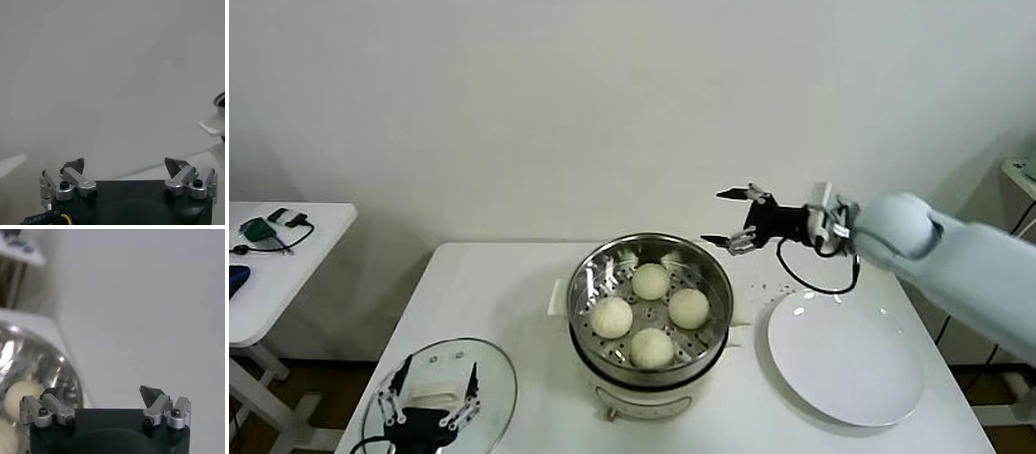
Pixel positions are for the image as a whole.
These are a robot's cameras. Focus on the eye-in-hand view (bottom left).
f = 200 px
- How do point (108, 392) and the steamer at (51, 372) compare, which is closer to the camera?
- It's the steamer at (51, 372).
- How far away does point (177, 377) sit from the point where this was shot in inches? Round it.
- The depth is 17in.
- How far is point (108, 392) to the steamer at (51, 372) in inches? Round it.
- They're about 10in apart.
- point (180, 247) or point (134, 305) nearer to camera
- That would be point (180, 247).
- Camera-wise, point (166, 282) or point (131, 257), which is closer?
- Point (166, 282).
- Work out how far point (183, 317) is from the camera's viewpoint. Use inches. Round it.
- Around 17in.
